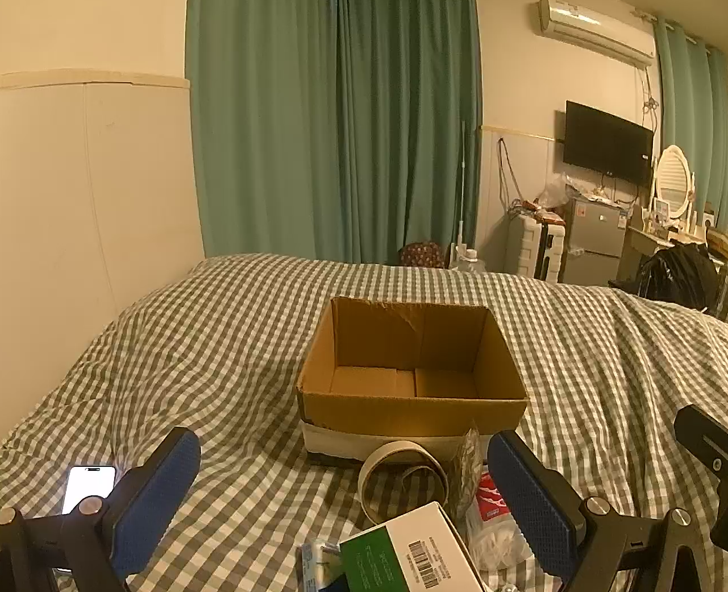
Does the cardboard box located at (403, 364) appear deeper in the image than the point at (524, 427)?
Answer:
yes
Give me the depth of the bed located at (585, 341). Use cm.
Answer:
Maybe 50.7 cm.
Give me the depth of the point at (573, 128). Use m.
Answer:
I'd say 1.739 m.
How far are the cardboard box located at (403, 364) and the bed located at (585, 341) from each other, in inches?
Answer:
Just about 12.8 in.
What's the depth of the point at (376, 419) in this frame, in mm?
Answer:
It's 291 mm away.
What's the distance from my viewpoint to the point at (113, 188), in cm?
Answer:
Somewhere near 49.3 cm.
